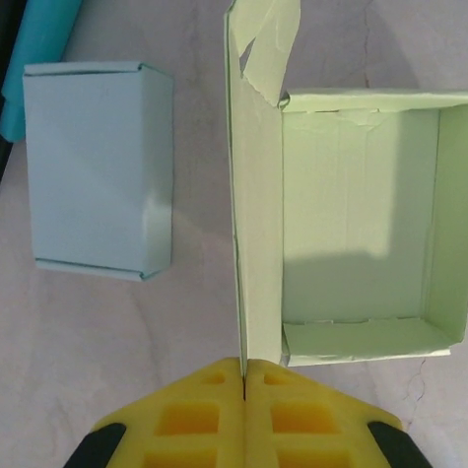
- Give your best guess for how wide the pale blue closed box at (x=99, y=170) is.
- Best guess: 113 mm.
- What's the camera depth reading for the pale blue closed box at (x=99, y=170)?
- Roughly 282 mm from the viewpoint.
